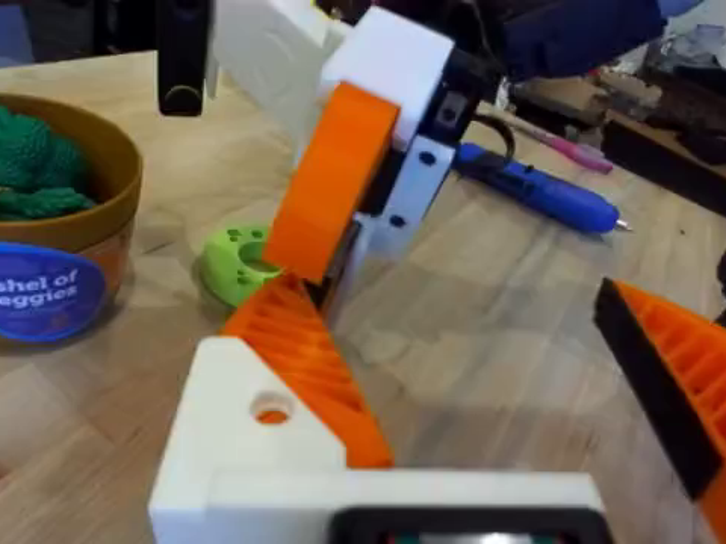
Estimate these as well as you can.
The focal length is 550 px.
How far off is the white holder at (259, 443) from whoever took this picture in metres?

0.09

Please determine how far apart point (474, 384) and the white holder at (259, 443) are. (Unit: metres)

0.33

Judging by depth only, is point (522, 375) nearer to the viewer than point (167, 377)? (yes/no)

no

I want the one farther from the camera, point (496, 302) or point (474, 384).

point (496, 302)

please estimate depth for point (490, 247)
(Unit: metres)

0.58

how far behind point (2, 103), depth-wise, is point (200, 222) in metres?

0.13

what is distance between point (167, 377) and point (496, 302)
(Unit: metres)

0.29

